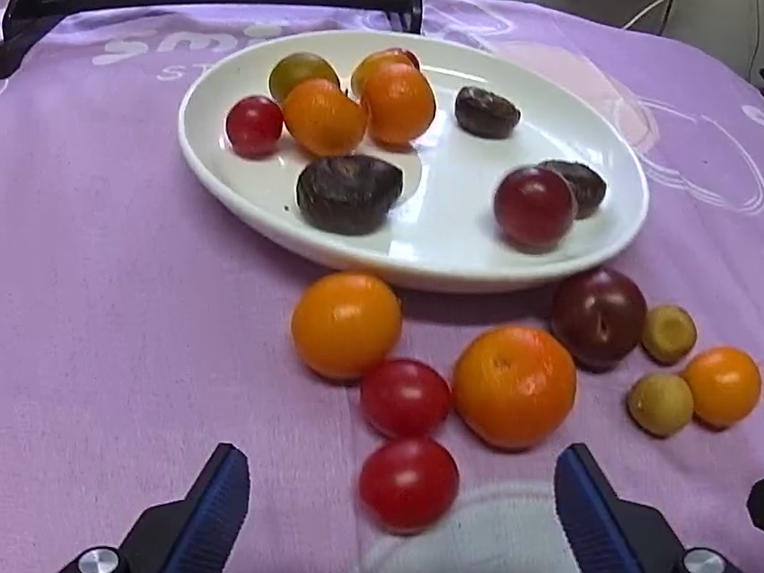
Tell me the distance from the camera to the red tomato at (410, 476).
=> 6.2 in
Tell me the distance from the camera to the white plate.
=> 10.1 in
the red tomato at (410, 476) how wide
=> 1.2 in
